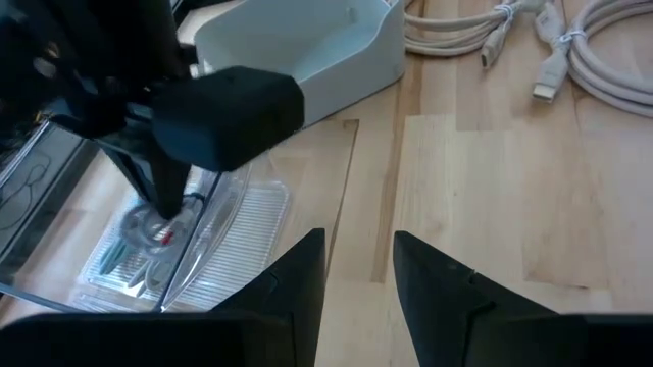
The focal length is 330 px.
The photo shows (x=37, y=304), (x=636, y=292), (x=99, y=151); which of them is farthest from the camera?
(x=99, y=151)

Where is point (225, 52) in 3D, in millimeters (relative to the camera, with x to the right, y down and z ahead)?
(-117, -152, 373)

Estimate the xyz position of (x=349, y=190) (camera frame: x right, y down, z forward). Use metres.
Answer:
(0.017, 0.003, 0.286)

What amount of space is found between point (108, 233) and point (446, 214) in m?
0.341

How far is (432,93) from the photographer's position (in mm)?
313

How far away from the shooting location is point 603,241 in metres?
0.207

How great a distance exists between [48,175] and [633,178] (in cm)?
59.4

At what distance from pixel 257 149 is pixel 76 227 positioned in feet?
1.159

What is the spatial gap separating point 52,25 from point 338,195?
8.18 inches

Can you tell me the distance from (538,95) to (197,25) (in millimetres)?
510

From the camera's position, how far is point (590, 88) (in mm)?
255

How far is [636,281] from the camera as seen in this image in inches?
7.56

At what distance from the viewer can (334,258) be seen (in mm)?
258

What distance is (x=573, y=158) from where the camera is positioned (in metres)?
0.240

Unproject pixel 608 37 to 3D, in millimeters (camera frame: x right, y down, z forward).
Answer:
(241, -129, 283)

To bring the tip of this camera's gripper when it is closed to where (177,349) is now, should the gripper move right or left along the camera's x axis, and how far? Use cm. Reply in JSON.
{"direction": "left", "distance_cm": 2.7}

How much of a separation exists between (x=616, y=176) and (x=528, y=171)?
0.053 m

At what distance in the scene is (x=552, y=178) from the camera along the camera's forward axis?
237 mm

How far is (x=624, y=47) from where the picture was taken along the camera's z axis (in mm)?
273

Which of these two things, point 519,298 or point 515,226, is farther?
point 515,226

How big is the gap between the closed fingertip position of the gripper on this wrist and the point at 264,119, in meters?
0.068

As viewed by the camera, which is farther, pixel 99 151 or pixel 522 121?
pixel 99 151

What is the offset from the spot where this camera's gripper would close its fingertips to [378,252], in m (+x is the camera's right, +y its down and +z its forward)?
(0.027, 0.030, 0.140)

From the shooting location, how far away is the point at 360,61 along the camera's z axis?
0.295 m

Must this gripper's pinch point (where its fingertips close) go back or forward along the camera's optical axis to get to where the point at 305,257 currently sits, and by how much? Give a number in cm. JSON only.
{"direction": "back", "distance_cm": 2.6}

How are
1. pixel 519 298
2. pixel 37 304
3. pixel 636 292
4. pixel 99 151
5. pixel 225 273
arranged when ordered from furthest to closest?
1. pixel 99 151
2. pixel 37 304
3. pixel 225 273
4. pixel 636 292
5. pixel 519 298

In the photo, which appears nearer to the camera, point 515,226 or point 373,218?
point 515,226
